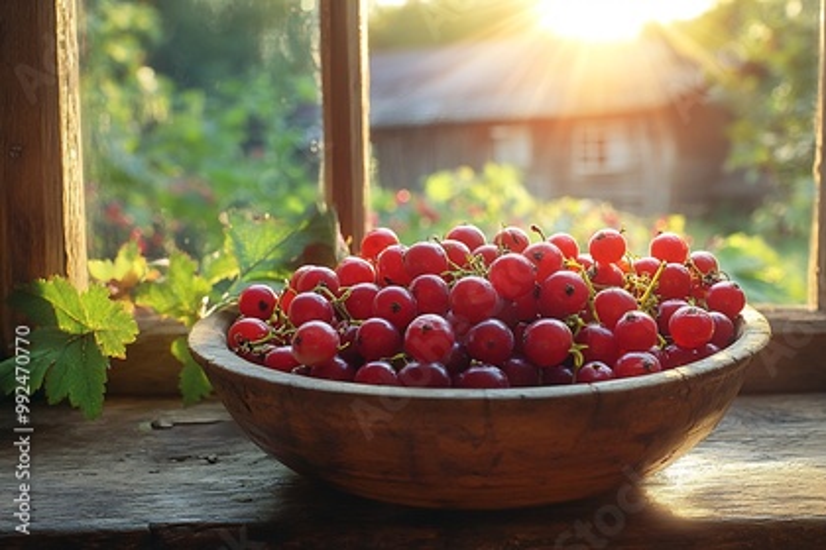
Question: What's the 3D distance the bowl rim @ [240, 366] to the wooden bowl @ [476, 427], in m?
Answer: 0.079 metres

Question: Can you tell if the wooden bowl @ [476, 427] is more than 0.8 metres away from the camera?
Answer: nope

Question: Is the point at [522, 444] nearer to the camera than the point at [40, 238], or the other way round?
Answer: the point at [522, 444]

